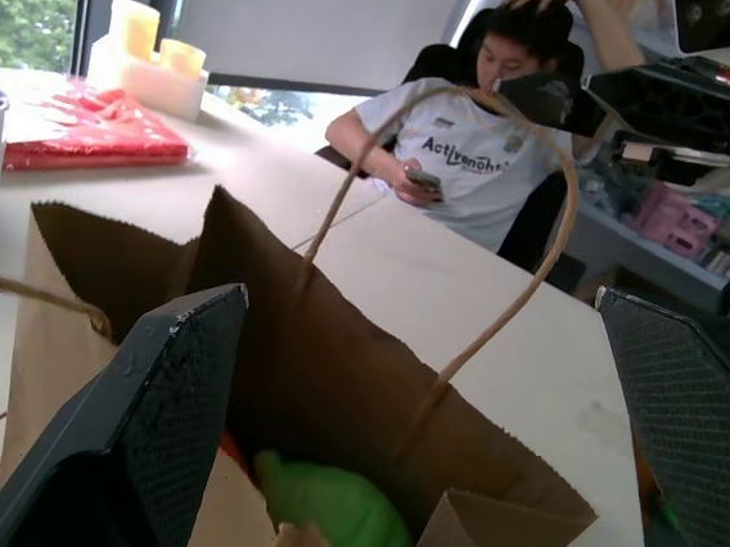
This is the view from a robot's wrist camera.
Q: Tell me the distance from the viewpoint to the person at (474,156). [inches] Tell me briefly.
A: The person at (474,156) appears at a camera distance of 44.7in.
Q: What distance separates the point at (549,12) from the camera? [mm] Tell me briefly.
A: Along the camera's viewing axis, the point at (549,12) is 1000mm out.
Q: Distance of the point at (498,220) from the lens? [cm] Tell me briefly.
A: The distance from the camera to the point at (498,220) is 118.5cm.
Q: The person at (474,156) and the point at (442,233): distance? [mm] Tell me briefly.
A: The straight-line distance between the person at (474,156) and the point at (442,233) is 451mm.
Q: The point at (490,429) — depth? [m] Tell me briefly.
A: The distance between the lens and the point at (490,429) is 0.199m.
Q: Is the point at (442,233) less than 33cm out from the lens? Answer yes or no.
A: no
